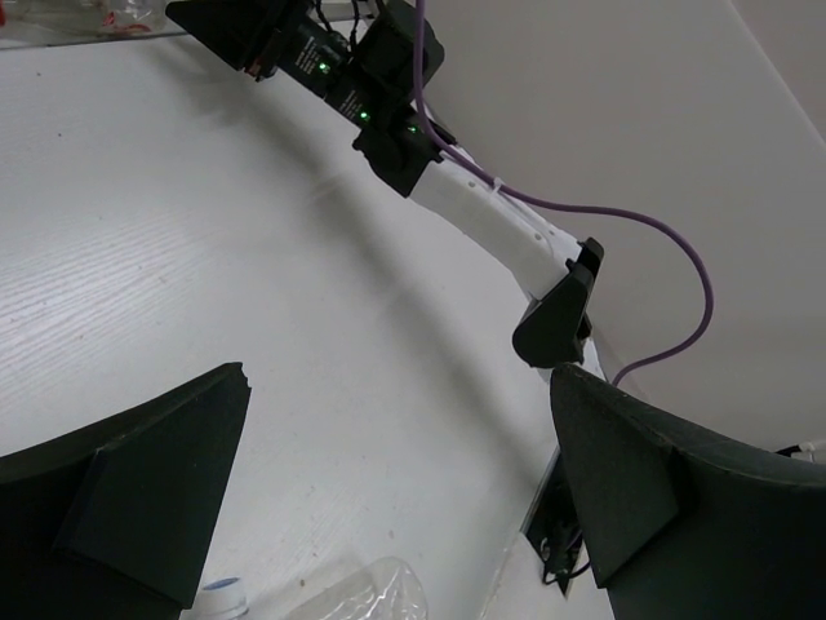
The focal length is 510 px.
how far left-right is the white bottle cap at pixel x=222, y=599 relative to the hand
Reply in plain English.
To line the gripper up with the white bottle cap at pixel x=222, y=599, it needs to move 12.8cm left.
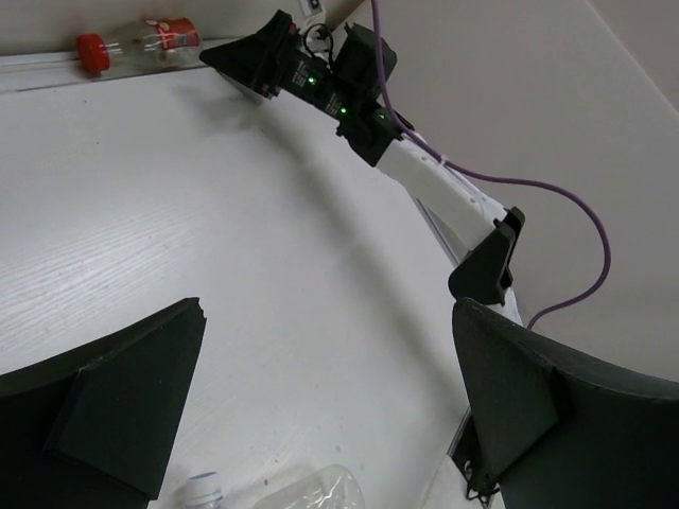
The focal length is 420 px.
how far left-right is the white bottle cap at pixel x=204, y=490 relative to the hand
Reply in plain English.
To line the gripper up with the white bottle cap at pixel x=204, y=490, it needs to move 11.8cm left.
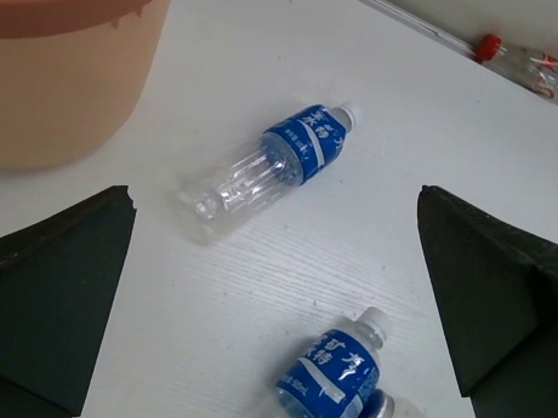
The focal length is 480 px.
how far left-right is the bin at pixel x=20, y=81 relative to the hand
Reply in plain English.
To line the gripper up with the bin at pixel x=20, y=81, it needs to move 15.0cm left.
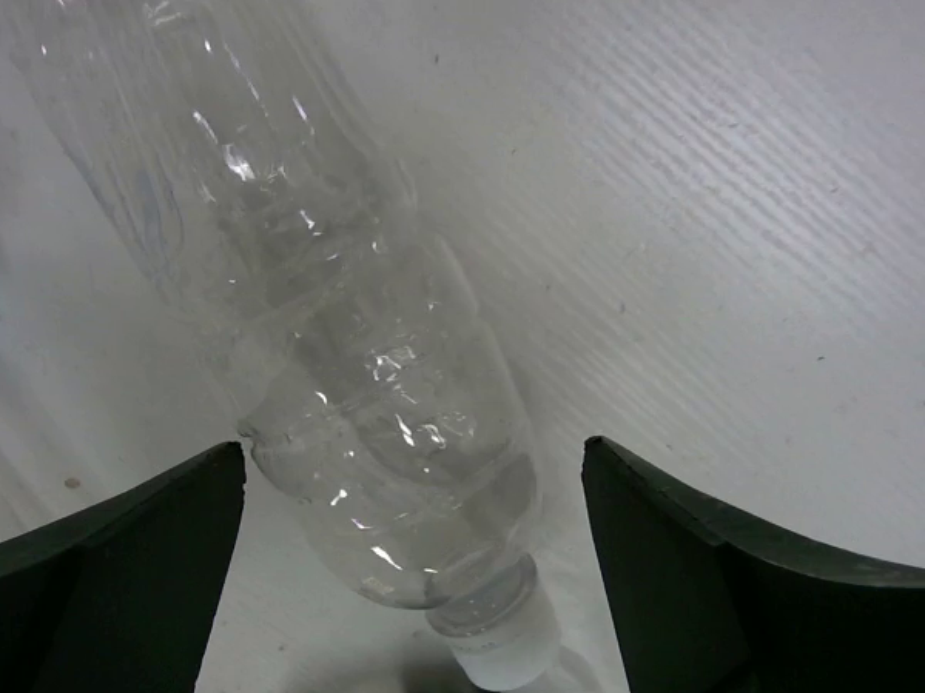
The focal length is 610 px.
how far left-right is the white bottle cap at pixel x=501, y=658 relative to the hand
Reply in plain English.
To line the gripper up with the white bottle cap at pixel x=501, y=658, it needs to move 2.6cm right.
